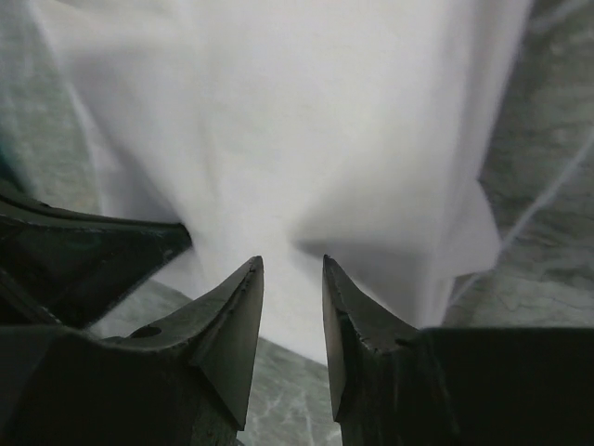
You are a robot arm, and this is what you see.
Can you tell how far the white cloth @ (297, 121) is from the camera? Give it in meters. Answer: Roughly 0.152 m.
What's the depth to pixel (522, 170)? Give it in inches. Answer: Somewhere near 5.1 in.
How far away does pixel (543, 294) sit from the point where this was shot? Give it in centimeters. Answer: It's roughly 14.3 cm from the lens.
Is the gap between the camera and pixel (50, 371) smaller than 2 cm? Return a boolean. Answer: false
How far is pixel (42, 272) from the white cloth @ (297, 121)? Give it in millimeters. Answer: ~158 mm
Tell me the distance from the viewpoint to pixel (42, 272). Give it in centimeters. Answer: About 19.2 cm from the camera.
